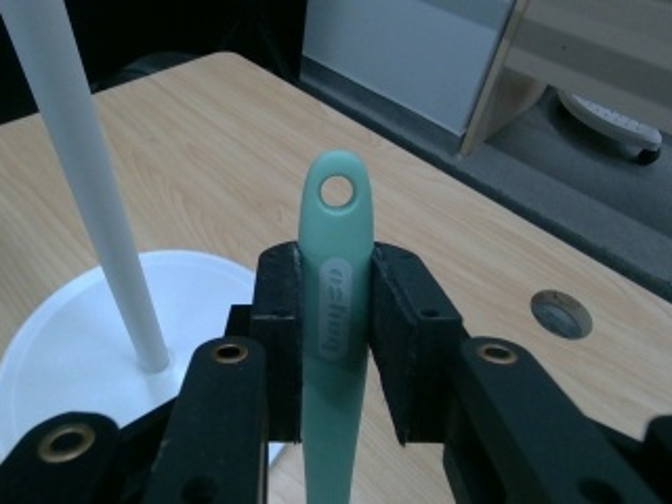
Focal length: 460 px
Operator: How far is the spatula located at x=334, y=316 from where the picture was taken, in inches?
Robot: 4.1 inches.
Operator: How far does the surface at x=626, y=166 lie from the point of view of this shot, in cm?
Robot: 173.1 centimetres.
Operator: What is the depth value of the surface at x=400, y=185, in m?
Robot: 0.486 metres.
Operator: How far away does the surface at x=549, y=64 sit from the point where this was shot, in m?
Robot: 1.331 metres.
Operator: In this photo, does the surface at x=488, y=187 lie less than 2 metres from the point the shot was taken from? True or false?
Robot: True.
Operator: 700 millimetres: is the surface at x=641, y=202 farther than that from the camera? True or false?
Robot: True.
